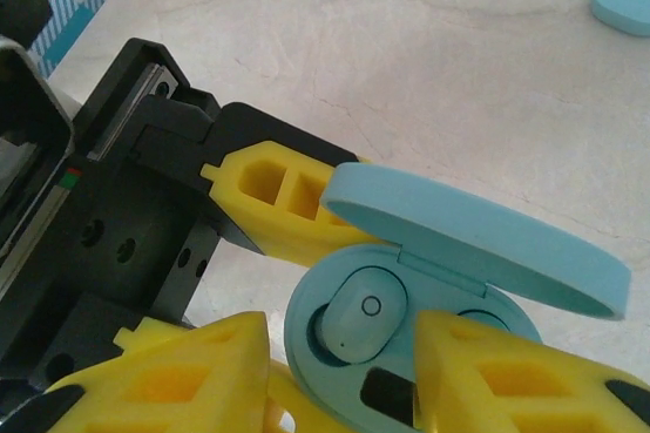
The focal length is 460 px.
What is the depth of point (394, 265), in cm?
10.6
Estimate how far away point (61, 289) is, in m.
0.100
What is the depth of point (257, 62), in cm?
45.6
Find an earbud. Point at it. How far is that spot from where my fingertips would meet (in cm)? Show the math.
Where the fingertips would meet: pixel (339, 335), depth ≈ 9.3 cm
Earbud: pixel (365, 312), depth ≈ 9.7 cm
Ahead = object depth − fingertip depth = 9.7 − 9.3 = 0.4 cm
Right of the fingertips ≈ 0.5 cm
Down from the fingertips ≈ -0.3 cm
Straight-line distance = √(ahead² + right² + down²) = √(0.4² + 0.5² + (-0.3)²) = 0.7 cm
